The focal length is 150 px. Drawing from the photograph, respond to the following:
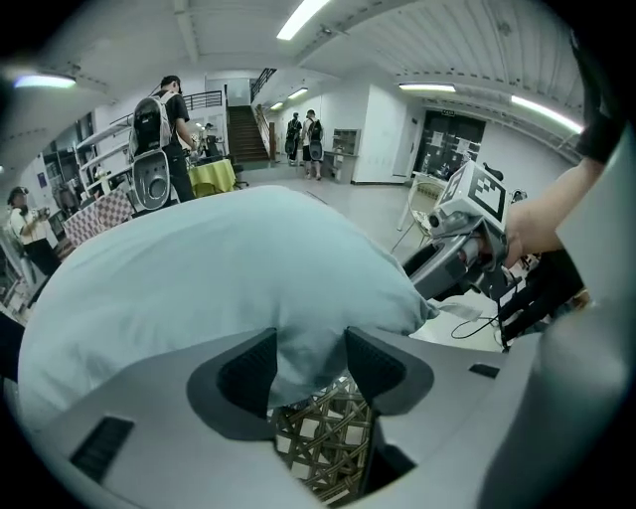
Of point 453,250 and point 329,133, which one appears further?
point 329,133

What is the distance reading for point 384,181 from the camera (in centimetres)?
382.6

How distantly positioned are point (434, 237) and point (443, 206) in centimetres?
4.6

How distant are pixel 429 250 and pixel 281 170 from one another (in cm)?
399.8

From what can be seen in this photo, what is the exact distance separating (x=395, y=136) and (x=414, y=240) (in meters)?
3.305

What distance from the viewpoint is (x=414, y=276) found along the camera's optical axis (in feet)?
0.460

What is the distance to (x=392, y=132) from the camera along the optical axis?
2.933m

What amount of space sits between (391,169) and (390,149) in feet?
1.906

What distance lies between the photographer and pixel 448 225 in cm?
15.5

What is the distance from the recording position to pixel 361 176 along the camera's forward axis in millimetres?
3402

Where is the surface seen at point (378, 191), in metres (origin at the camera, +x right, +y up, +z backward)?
(1.501, 1.496, -3.225)

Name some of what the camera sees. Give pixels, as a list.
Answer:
- basket weave (324, 437)
- pillowcase (220, 289)

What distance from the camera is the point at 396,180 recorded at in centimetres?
401.8

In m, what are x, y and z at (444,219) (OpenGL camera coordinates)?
(0.173, 0.047, -0.160)

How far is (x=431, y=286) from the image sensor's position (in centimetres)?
12.9

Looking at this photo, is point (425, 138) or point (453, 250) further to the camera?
point (425, 138)

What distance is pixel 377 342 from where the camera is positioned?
0.066m

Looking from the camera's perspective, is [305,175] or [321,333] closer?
[321,333]
